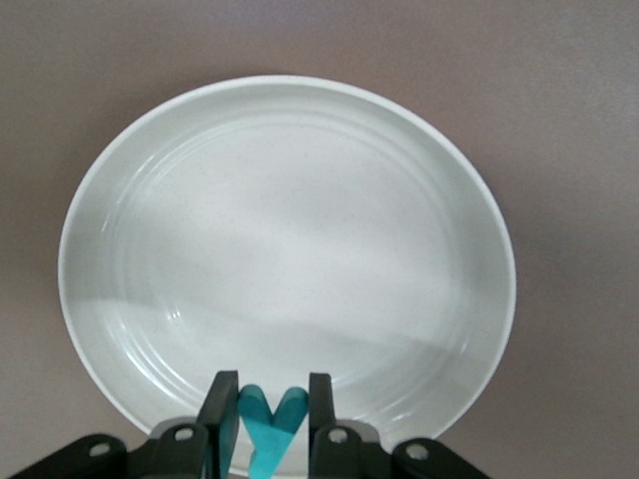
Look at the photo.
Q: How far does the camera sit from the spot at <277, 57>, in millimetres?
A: roughly 188 millimetres
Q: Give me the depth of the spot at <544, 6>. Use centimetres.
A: roughly 18.0 centimetres
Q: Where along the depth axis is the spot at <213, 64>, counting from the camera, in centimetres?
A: roughly 18.9 centimetres
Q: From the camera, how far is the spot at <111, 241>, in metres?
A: roughly 0.205 metres
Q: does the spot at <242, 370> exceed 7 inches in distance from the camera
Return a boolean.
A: true
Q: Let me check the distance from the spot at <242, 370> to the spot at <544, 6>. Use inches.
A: roughly 8.3 inches
